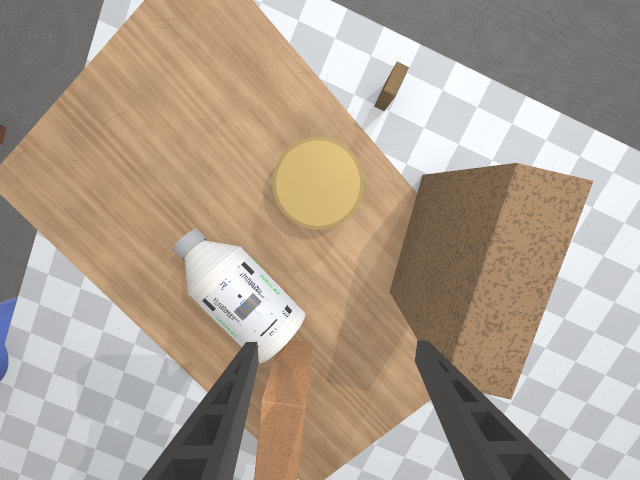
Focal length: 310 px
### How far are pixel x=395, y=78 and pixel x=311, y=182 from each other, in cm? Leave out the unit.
10.9

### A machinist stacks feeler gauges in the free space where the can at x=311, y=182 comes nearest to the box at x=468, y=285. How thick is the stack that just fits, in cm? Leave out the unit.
5.7

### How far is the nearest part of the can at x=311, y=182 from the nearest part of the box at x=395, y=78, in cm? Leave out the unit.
5.0

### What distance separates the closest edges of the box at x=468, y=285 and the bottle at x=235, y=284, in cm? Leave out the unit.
9.0

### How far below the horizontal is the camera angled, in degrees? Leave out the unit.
80

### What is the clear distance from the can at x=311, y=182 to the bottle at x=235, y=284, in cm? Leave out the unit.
5.4

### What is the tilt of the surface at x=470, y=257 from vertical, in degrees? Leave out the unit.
0

